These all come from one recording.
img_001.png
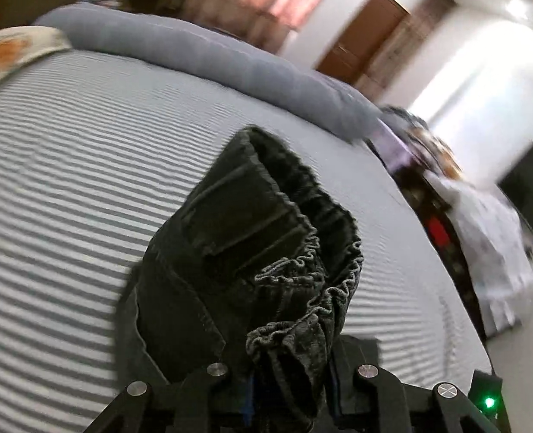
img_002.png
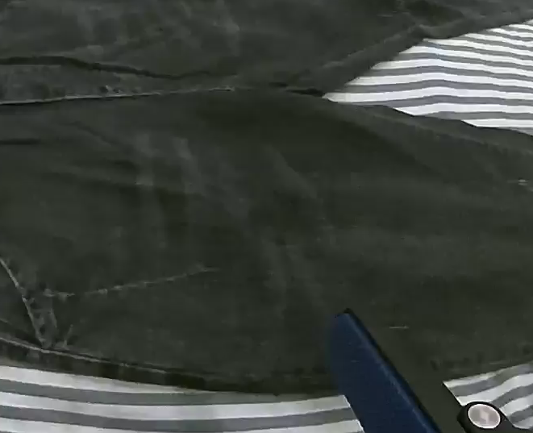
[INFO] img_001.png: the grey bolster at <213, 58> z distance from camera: 31.5 inches.
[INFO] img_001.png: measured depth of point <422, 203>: 72.0 inches.
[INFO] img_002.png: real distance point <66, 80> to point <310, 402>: 12.0 inches.
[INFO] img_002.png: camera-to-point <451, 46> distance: 19.2 inches.
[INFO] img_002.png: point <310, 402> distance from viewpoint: 11.8 inches.
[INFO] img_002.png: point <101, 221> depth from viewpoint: 12.3 inches.
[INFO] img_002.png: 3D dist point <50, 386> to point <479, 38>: 21.3 inches.
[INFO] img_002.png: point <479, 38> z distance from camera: 20.2 inches.
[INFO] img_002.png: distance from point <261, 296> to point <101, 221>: 4.5 inches.
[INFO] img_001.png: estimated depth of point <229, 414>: 2.2 inches.
